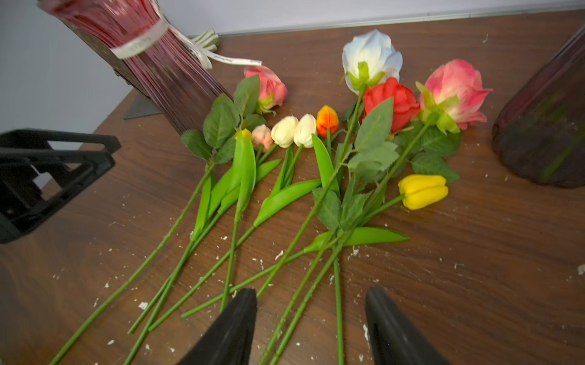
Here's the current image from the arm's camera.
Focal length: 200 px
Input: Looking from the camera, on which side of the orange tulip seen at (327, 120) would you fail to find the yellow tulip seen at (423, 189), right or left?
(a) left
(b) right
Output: a
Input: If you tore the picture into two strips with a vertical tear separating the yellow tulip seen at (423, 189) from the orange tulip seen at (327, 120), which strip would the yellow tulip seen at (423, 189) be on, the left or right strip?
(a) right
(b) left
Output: a
